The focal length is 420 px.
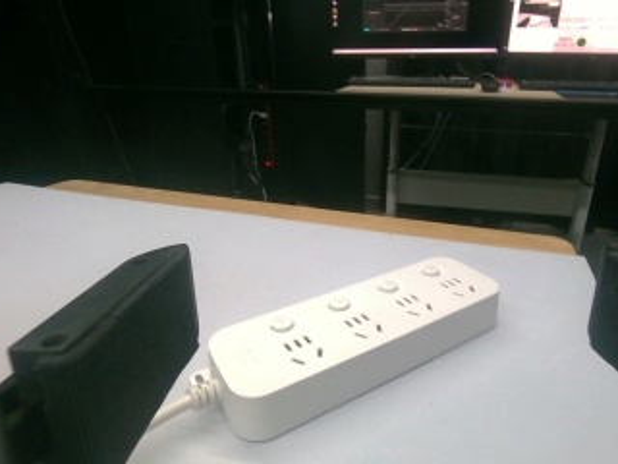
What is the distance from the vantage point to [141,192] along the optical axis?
701 millimetres

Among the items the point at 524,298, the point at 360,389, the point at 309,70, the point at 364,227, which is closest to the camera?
the point at 360,389

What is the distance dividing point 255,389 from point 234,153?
6.034 ft

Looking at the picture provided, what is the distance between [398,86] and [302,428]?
1443 millimetres

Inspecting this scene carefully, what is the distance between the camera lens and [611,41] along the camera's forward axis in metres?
1.351

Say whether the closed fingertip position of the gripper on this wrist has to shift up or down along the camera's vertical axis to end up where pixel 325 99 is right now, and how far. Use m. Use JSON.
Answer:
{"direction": "up", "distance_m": 0.381}

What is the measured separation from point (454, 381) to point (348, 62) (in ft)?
6.641

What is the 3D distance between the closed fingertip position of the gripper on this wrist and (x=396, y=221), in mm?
460

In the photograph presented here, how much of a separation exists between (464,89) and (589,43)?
1.622 ft

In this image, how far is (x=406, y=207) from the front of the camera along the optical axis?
2.151 metres

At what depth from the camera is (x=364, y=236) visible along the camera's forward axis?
0.468 m

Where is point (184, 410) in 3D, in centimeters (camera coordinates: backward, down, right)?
(-23.0, 9.5, -6.6)

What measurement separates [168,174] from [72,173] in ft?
1.171

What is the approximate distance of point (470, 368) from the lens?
265 mm

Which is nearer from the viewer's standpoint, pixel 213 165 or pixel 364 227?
pixel 364 227

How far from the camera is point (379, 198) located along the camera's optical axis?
2.262m

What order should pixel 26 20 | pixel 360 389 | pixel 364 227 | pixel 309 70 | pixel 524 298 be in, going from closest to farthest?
pixel 360 389 < pixel 524 298 < pixel 364 227 < pixel 26 20 < pixel 309 70

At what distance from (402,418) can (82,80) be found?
4.891 ft

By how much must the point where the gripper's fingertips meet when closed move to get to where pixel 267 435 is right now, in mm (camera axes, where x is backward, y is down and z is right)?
(-112, 101, -40)

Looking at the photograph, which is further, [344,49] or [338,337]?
[344,49]

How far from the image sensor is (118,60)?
59.04 inches

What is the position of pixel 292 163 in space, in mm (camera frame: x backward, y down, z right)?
(-2399, -389, -86)

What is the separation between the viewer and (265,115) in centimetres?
227.8

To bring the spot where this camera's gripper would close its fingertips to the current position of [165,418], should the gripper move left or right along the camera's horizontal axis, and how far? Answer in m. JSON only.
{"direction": "left", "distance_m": 0.093}

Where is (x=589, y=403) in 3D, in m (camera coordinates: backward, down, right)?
(-0.232, 0.101, 0.166)

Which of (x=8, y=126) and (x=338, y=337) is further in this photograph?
(x=8, y=126)

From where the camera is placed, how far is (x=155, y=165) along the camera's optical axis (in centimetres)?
163.9
